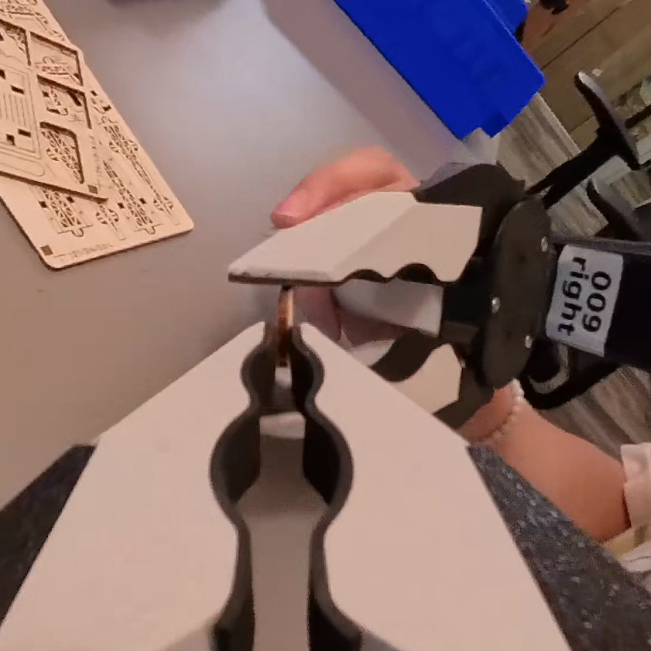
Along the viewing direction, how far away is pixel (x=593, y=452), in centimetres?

Roughly 42.0 cm

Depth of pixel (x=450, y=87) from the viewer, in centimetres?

Roughly 68.6 cm

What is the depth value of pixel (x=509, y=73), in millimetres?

Roughly 665 mm

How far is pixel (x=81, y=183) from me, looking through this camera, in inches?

Roughly 10.7 in

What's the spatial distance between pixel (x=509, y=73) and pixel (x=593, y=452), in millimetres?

Roughly 410 mm

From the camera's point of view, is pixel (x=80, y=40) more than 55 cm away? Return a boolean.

False

